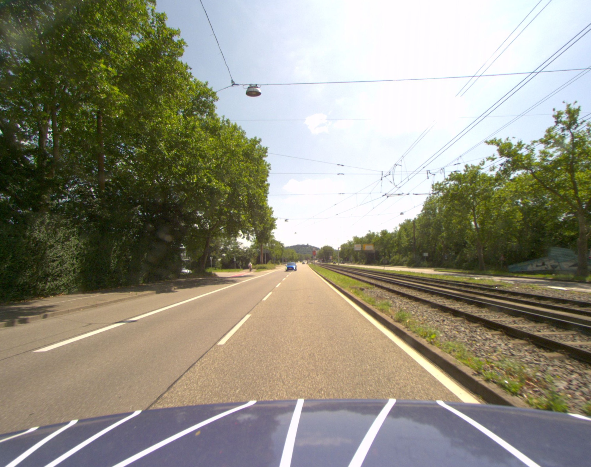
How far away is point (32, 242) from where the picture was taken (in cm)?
1213

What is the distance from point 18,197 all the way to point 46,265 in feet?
10.2

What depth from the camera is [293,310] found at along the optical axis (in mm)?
9163

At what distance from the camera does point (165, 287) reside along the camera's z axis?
18.2 m

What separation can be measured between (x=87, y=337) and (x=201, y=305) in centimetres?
466

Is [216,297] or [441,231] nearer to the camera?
[216,297]

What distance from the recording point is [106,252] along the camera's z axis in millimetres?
16188

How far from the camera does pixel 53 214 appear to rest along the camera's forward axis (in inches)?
554

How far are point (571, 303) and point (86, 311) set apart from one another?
58.7 ft

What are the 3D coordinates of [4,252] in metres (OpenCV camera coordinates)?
(-11.48, 0.79, 10.95)

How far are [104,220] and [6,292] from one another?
582cm

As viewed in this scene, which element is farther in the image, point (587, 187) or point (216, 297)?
point (587, 187)

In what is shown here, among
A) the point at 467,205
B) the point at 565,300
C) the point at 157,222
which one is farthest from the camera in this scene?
the point at 467,205

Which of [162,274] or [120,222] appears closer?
[120,222]

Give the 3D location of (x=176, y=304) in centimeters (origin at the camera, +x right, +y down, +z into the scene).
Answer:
(-510, 310, 1151)

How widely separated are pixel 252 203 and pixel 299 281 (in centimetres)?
772

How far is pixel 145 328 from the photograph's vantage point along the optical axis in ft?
24.1

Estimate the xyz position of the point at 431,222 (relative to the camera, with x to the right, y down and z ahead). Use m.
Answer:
(31.94, -2.47, 63.55)

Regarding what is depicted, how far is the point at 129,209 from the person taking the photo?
2123 cm

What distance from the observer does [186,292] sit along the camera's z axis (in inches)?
638

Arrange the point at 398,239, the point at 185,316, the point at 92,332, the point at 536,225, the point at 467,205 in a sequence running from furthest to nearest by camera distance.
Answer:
the point at 398,239
the point at 536,225
the point at 467,205
the point at 185,316
the point at 92,332

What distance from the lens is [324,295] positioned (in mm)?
12673

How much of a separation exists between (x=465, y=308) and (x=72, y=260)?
18.0 meters
